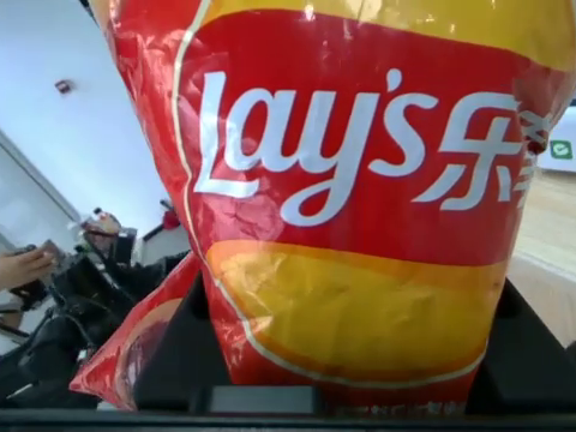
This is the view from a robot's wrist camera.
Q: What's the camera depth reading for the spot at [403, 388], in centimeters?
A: 6.7
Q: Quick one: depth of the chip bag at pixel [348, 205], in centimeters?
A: 5.9
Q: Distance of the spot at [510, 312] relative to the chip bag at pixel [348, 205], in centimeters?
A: 5.3
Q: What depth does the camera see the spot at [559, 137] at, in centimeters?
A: 30.7
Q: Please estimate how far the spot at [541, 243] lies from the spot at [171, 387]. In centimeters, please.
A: 30.1
